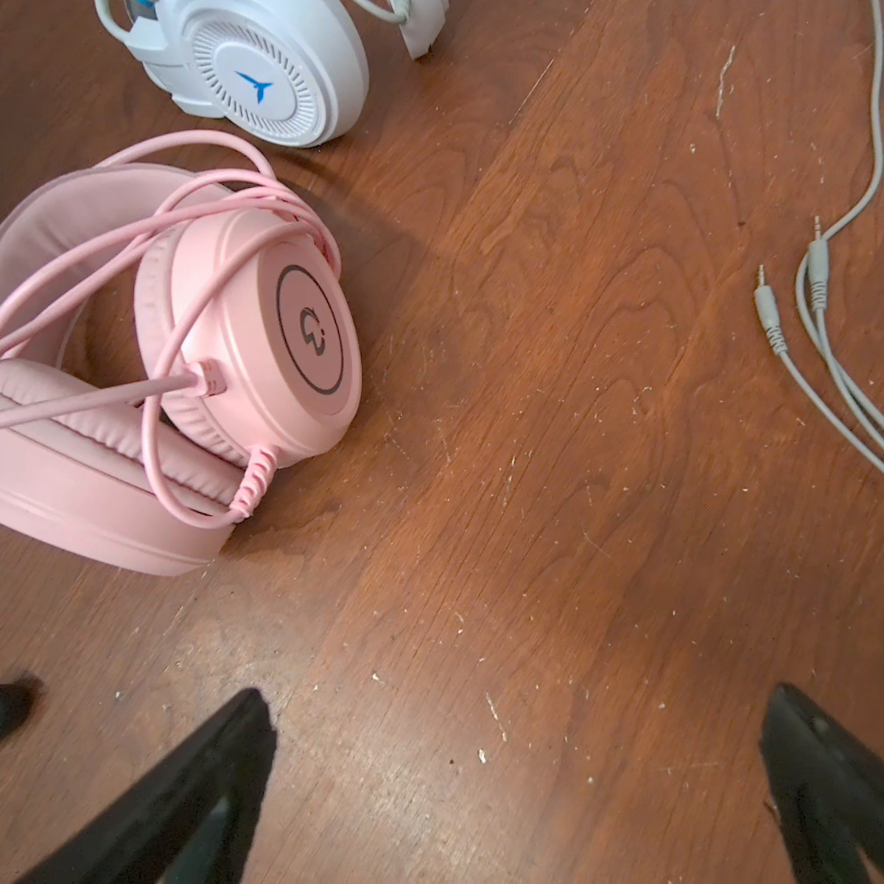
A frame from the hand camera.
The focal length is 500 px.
Q1. If the white headphones at <260, 62> were moved slightly leftward in the frame, would it get farther from the all-pink over-ear headset at <64, 462> in the image?
A1. No.

Q2. After trading the spots of the white headphones at <260, 62> and the all-pink over-ear headset at <64, 462>, which way would the white headphones at <260, 62> have moved in the picture, left or right?
A2. Left.

Q3. After turning the picture upside down, would the white headphones at <260, 62> end up nearer the top edge than the all-pink over-ear headset at <64, 462>?
A3. No.

Q4. If a ripple spread out evenly in all directions from the camera, which object would it pass first, the all-pink over-ear headset at <64, 462> or the white headphones at <260, 62>?
A4. The all-pink over-ear headset.

